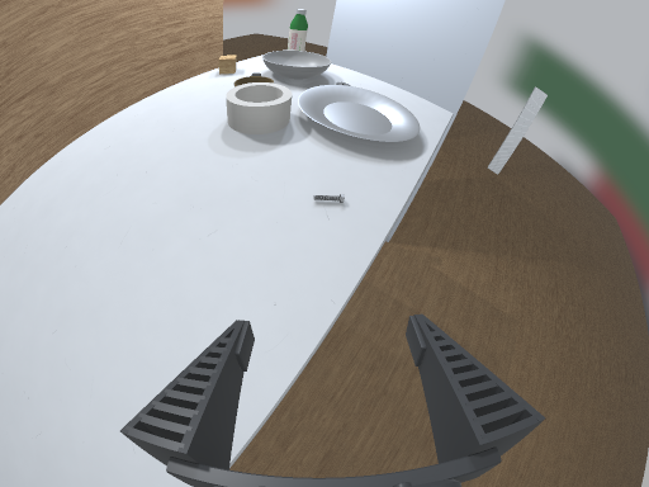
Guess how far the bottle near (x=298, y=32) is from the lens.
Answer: Maybe 57.5 centimeters.
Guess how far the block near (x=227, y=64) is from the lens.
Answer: Maybe 49.7 centimeters.
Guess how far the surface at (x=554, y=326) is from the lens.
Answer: Maybe 132.2 centimeters.
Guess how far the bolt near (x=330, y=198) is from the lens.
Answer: Maybe 29.8 centimeters.
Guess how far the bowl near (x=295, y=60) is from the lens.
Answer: Maybe 57.1 centimeters.
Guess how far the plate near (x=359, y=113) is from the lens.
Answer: Maybe 44.9 centimeters.
